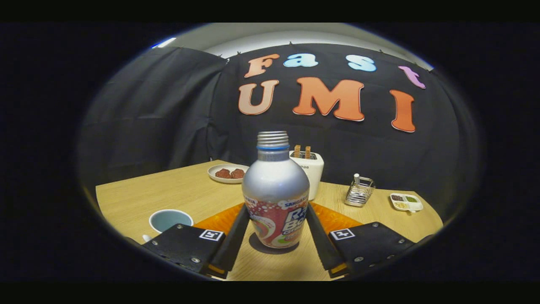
need width of the bottle at (276, 192)
Round it.
About 0.06 meters, judging by the image.
When you look at this picture and think about how far things are from the camera, which would you say is nearer, the table at (177, 192) or the cup at (171, 219)?
It's the cup.
Figure out whether the toaster at (310, 169) or the bottle at (276, 192) is nearer the camera.
It looks like the bottle is nearer.
